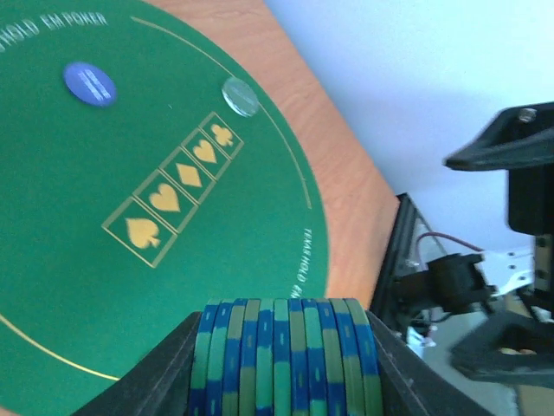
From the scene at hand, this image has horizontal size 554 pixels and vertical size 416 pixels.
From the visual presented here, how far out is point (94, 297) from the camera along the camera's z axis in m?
0.262

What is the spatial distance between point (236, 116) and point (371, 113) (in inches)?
15.87

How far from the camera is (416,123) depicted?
2.398 feet

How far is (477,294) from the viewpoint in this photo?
0.479m

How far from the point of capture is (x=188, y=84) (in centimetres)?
42.9

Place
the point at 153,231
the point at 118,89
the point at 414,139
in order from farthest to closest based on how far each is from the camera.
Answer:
the point at 414,139
the point at 118,89
the point at 153,231

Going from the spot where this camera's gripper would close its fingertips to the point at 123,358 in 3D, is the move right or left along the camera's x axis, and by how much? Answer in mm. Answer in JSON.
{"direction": "left", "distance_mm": 118}

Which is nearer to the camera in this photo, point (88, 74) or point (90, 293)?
point (90, 293)

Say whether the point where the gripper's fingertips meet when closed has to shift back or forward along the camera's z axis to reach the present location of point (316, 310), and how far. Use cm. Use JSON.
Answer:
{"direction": "back", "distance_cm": 2.1}

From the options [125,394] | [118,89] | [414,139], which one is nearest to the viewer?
[125,394]

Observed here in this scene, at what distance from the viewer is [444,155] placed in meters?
0.743

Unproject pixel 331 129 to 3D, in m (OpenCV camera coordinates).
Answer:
(0.114, -0.159, 0.677)

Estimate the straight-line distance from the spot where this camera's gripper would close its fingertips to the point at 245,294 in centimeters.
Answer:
28.0

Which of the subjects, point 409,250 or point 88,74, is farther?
point 409,250

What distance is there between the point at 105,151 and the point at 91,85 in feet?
0.230

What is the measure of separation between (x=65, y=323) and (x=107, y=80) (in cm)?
23.7

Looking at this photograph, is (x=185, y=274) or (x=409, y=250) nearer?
(x=185, y=274)

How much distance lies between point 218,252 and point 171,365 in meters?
0.302

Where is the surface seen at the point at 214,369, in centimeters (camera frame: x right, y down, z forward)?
(-1.2, 3.1, 6.5)

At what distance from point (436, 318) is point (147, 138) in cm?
59.6

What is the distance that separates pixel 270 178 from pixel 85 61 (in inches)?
10.01

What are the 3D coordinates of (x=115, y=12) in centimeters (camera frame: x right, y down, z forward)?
(-18.5, -22.8, 39.0)

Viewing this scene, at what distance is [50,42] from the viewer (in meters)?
0.317

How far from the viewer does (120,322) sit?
0.268m

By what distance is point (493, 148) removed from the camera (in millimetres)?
142

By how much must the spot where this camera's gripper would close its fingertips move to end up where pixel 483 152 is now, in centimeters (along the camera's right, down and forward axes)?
(8.6, -5.9, 4.5)

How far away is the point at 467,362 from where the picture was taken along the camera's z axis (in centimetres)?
16.3
